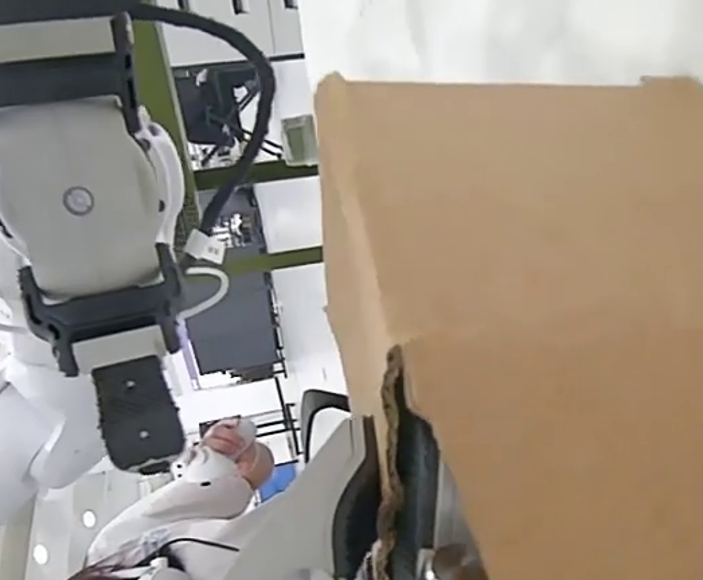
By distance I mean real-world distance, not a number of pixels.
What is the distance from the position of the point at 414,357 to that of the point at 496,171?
4.3 centimetres

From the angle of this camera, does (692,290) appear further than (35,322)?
No

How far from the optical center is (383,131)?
118 millimetres

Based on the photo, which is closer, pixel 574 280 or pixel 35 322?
pixel 574 280

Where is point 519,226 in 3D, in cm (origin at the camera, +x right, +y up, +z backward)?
(2.4, 0.9, -9.6)

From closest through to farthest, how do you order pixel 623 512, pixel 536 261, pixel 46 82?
pixel 623 512
pixel 536 261
pixel 46 82

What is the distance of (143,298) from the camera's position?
0.217m

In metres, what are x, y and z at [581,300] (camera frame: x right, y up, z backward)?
(0.030, -0.001, -0.084)

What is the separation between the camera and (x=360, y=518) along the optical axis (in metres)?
0.102

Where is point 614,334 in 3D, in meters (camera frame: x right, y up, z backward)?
(0.033, -0.005, -0.079)

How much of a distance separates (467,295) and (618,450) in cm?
2.8

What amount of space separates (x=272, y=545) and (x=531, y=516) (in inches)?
1.73

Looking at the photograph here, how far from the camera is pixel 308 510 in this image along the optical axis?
9.9cm

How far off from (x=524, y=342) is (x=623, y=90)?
78mm

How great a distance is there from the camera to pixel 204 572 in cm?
86.5

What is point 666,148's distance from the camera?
11.5cm

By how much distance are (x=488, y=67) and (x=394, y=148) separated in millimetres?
146

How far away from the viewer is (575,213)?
9.9 cm

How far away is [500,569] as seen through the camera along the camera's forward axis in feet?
0.216

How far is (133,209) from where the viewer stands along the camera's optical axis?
21.7cm

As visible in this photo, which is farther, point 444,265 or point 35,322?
point 35,322

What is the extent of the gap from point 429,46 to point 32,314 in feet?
0.639

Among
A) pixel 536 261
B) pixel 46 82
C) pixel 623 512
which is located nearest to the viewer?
pixel 623 512
